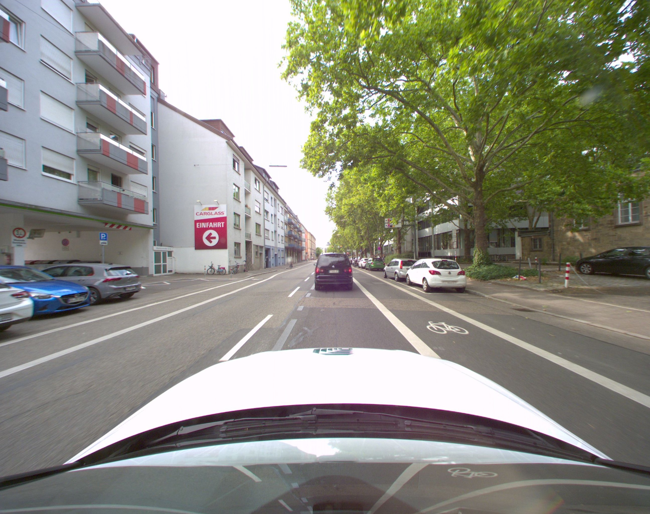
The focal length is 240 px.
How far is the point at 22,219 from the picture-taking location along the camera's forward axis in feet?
39.9

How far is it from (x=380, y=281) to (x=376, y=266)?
11.6 meters

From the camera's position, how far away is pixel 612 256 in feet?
39.2

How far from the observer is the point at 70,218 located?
1360 cm

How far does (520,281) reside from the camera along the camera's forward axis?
1173cm

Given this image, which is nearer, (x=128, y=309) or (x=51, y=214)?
(x=128, y=309)

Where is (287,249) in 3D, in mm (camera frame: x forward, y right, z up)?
(53233, -9204, 1226)

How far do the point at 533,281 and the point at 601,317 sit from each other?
599 cm

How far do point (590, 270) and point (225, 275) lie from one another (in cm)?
2453

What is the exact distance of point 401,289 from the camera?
37.2ft

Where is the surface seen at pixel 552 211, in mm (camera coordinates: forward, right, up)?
(21214, 19407, 3772)

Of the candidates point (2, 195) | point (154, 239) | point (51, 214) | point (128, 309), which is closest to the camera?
point (128, 309)

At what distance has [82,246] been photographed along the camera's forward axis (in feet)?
63.2

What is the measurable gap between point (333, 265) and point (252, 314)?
14.9ft

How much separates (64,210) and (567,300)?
22352 mm

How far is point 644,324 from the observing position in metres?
5.34

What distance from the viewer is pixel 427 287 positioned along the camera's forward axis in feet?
34.6

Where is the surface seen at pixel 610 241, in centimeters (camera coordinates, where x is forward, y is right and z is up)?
(2051, 2371, 122)

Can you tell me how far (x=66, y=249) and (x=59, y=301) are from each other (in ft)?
58.9

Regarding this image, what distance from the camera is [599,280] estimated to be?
1081 centimetres

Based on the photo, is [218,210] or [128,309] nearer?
[128,309]

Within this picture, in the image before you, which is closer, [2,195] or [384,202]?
[2,195]

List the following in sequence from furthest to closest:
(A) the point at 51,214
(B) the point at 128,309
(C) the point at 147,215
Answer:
(C) the point at 147,215 → (A) the point at 51,214 → (B) the point at 128,309
